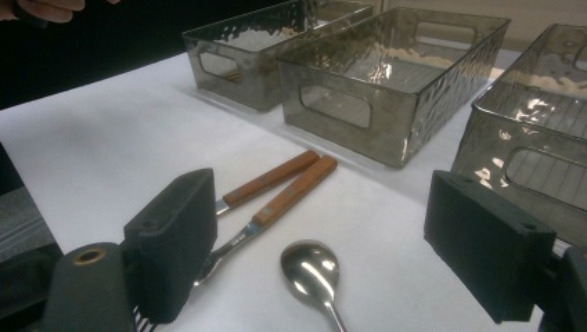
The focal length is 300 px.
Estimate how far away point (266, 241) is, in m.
0.226
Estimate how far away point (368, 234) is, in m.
0.224
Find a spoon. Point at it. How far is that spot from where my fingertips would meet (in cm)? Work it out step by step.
Where the fingertips would meet: at (316, 183), depth ≈ 11.2 cm
Spoon: at (309, 259), depth ≈ 20.4 cm
Ahead = object depth − fingertip depth = 20.4 − 11.2 = 9.2 cm
Right of the fingertips ≈ 0.2 cm
Down from the fingertips ≈ 5.7 cm
Total distance = √(ahead² + right² + down²) = √(9.2² + 0.2² + 5.7²) = 10.8 cm
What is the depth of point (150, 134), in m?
0.355
